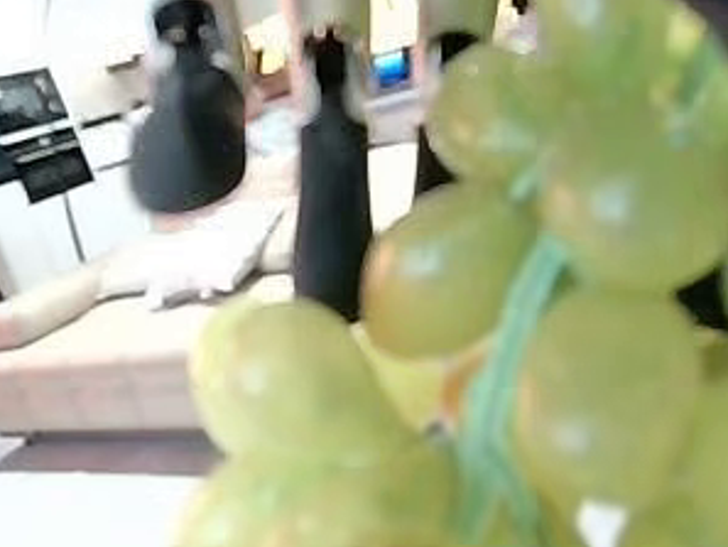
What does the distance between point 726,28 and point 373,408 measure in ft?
0.17

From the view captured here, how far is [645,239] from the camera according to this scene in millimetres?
70

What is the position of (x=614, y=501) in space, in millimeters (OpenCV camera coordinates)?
(23, 21, 70)

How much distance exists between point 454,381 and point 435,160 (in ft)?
0.10

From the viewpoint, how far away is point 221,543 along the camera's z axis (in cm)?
9.4

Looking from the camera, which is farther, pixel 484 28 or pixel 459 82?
pixel 484 28

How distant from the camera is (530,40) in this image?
93mm

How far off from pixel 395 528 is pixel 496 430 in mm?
14

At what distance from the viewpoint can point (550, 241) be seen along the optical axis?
73mm

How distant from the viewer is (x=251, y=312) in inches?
3.77

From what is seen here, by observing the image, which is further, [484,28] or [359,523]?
[484,28]

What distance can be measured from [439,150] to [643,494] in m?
0.04

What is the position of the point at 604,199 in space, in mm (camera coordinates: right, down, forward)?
(22, -7, 68)

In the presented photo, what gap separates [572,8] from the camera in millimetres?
82

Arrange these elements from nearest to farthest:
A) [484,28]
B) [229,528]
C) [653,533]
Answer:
[653,533] → [229,528] → [484,28]

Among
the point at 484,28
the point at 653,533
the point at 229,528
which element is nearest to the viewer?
the point at 653,533

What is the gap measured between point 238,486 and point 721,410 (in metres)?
0.06

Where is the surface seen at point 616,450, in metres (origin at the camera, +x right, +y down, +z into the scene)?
(0.023, 0.016, 0.069)

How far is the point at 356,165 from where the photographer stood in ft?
0.39

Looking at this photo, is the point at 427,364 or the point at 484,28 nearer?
the point at 427,364

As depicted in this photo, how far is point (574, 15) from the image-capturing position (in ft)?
0.27

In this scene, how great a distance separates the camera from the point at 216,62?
4.16 inches
